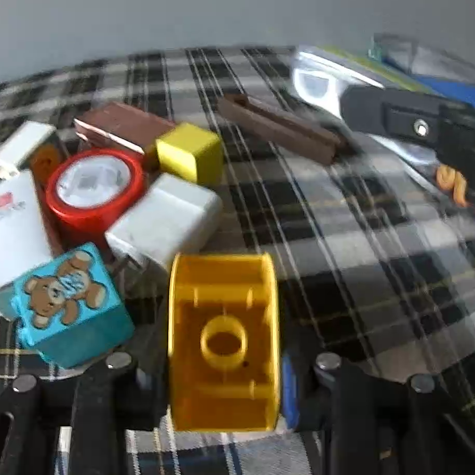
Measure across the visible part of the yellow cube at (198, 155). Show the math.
Real span ≈ 4.2 cm
Opposite edges: (156, 140), (223, 164)
Apparent span = √((223 - 156)² + (164 - 140)²) = 71 px
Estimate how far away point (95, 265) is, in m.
0.114
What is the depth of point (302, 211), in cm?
17.9
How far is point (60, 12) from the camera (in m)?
0.285
